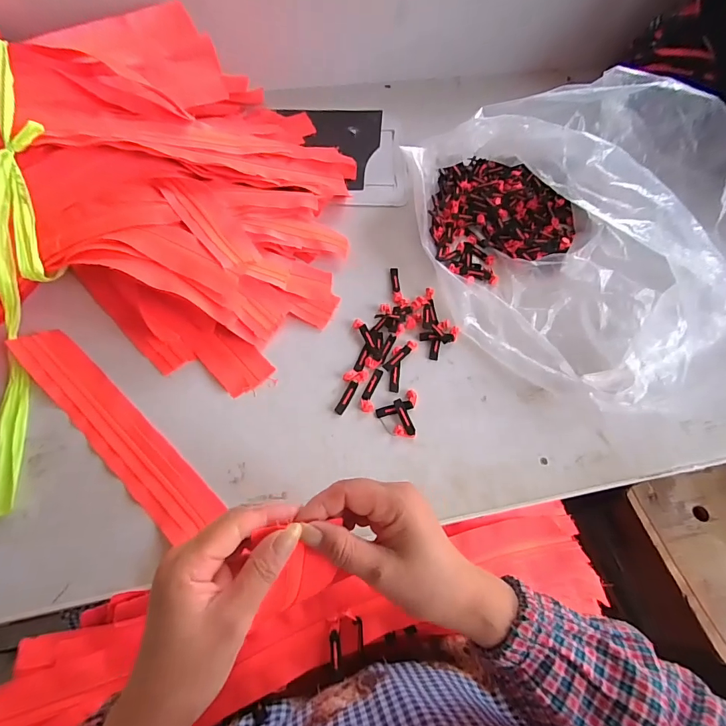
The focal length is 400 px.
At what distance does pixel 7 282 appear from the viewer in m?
0.479

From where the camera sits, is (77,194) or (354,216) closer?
(77,194)

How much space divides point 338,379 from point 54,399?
34.6cm

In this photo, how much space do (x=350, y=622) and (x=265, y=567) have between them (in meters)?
0.223

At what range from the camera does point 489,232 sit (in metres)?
0.656

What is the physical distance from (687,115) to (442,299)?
1.611ft

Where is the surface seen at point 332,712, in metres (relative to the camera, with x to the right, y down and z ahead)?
(-0.027, 0.302, 0.347)

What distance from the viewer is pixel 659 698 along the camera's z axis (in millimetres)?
249

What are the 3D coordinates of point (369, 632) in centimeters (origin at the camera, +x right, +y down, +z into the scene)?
(0.6, 27.4, 40.8)

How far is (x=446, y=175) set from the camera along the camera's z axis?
683mm

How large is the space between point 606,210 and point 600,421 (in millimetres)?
267

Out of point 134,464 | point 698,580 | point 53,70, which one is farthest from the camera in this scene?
point 698,580

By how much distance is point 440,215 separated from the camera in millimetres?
658

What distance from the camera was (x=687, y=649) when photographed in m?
0.608

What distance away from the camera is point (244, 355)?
529mm

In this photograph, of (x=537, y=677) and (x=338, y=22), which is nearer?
(x=537, y=677)

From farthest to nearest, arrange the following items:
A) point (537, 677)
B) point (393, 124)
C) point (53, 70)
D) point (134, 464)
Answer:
point (393, 124)
point (53, 70)
point (134, 464)
point (537, 677)

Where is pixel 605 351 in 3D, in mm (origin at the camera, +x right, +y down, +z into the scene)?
(340, -16, 562)

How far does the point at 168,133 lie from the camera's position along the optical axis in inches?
23.07

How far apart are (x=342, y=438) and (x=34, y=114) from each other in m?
0.559

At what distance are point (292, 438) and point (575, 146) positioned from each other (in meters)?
0.527

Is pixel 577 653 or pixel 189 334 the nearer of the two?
pixel 577 653

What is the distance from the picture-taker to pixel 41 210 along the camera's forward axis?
51.3 centimetres
